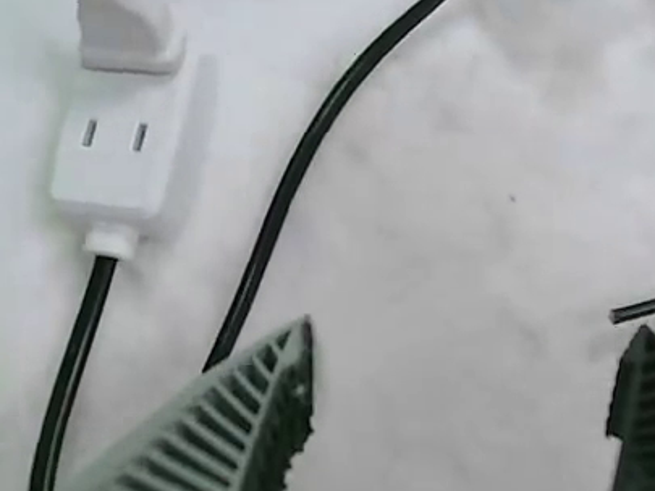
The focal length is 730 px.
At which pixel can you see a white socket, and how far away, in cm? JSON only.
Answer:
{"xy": [122, 154], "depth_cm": 14.9}

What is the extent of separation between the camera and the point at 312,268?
16.6 centimetres

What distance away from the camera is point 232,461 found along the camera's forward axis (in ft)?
0.324

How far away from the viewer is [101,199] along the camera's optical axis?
148 millimetres

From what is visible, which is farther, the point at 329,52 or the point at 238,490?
the point at 329,52

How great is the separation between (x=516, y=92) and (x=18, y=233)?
0.121 metres

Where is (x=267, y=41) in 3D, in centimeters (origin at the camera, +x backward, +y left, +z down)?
(-17.4, 1.4, -4.9)

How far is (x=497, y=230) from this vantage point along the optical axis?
16.6cm

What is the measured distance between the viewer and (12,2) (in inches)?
7.12

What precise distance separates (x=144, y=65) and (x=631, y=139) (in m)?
0.110

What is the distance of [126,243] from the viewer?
0.154m

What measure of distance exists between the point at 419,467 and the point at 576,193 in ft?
0.230

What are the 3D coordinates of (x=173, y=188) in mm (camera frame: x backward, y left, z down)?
(-154, 32, -12)

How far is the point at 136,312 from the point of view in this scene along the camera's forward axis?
0.167 meters

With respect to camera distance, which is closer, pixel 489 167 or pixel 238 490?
pixel 238 490

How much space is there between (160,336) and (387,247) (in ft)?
0.178

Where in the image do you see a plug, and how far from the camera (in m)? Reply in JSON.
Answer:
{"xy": [122, 16], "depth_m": 0.139}

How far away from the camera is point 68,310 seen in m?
0.169
